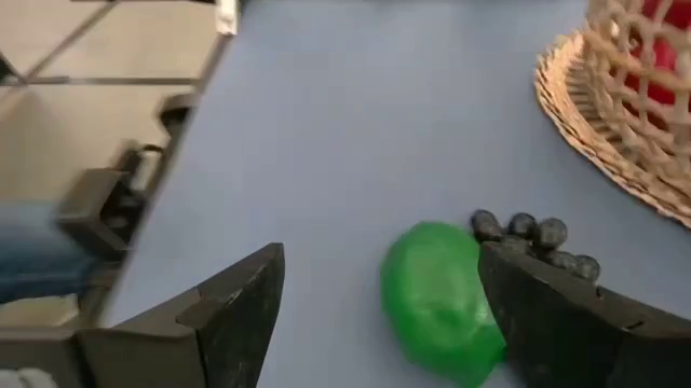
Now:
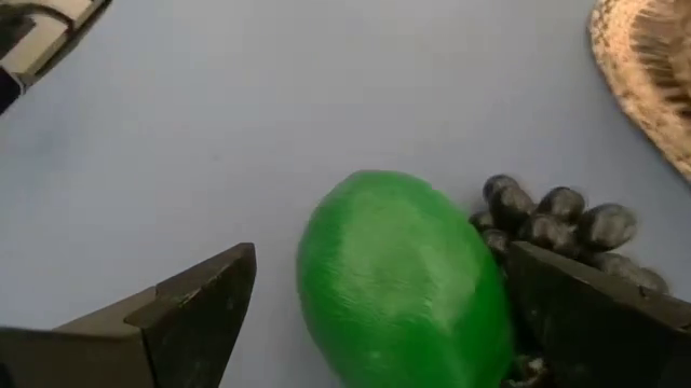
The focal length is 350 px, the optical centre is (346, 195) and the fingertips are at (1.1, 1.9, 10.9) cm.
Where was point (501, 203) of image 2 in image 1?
[480, 230]
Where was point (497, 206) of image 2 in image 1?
[479, 231]
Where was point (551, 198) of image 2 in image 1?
[513, 223]
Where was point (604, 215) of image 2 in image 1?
[546, 227]
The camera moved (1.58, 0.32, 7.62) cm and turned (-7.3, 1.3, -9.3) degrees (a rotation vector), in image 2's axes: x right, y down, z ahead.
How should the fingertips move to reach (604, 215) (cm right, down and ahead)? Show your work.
Same point in image 1: (546, 227)
Lens distortion: small
With the camera's turn undone = (546, 227) rotated by (7.3, -1.3, 9.3) degrees = (530, 213)
Disparity in x = 530 - 604 = -74 px
Pixels from centre = 530 - 346 = 184 px
Depth = (focal length * move right - pixels from centre * move ahead) / disparity = (350 * 1.58 - 184 * 7.62) / (-74) = (553 - 1402.08) / (-74) = -849.08 / (-74) = 11.5 cm
Right of the camera = (x - centre x) * depth / focal length = (604 - 346) * 11.5 / 350 = 8.5 cm
Down from the camera = (y - centre y) * depth / focal length = (215 - 195) * 11.5 / 350 = 0.7 cm
Offset = (right, down, depth) - fingertips = (8.5, 0.7, 11.5) - (1.1, 1.9, 10.9) = (7.4, -1.2, 0.6) cm
Between the fingers? no
